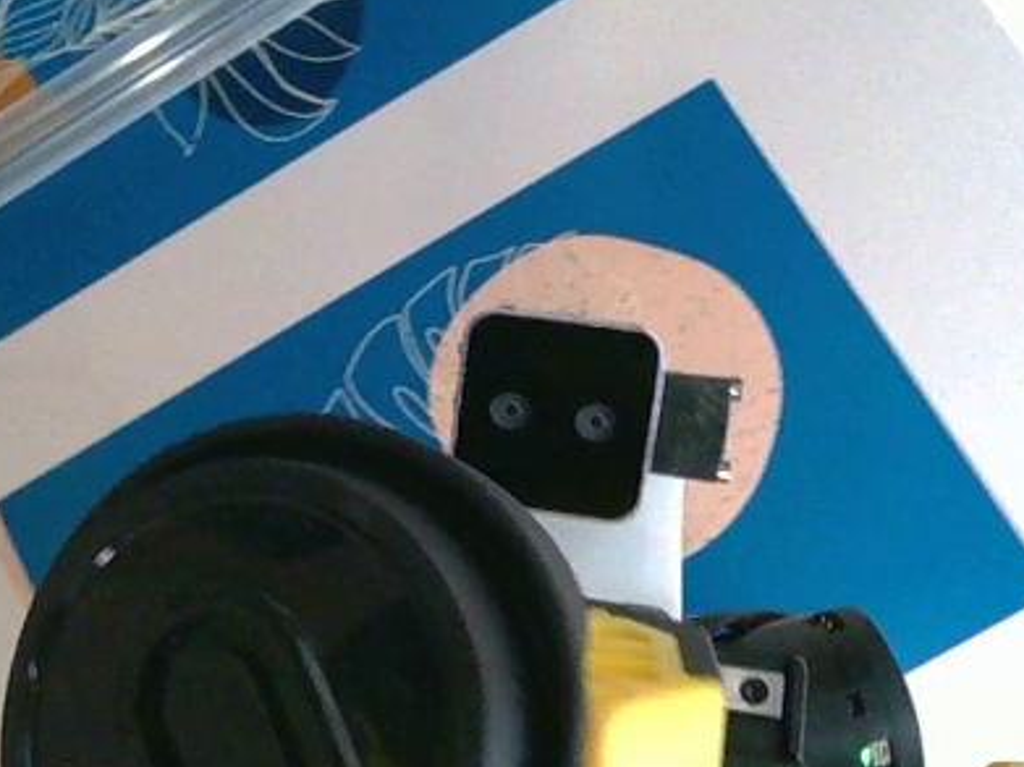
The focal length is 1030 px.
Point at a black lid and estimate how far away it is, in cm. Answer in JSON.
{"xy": [289, 723], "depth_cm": 12.1}
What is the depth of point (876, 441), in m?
0.69
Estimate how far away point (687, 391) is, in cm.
21.9
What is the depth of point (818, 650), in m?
0.28
